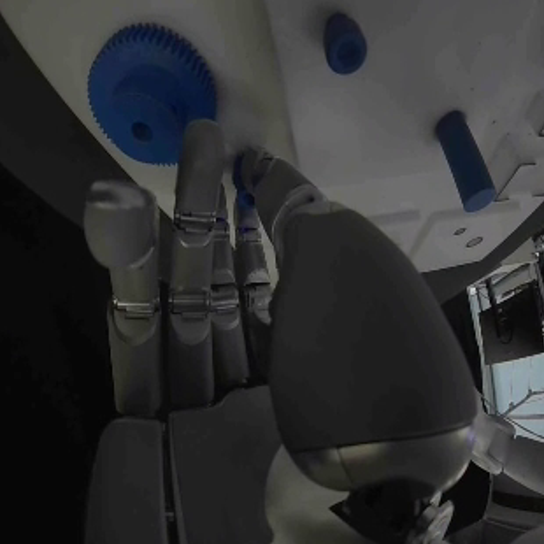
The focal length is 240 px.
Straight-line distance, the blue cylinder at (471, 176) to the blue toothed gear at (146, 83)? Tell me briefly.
135 mm
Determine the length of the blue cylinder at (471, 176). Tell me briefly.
38 mm or so.
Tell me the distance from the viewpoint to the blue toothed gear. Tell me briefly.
The depth is 73 mm.
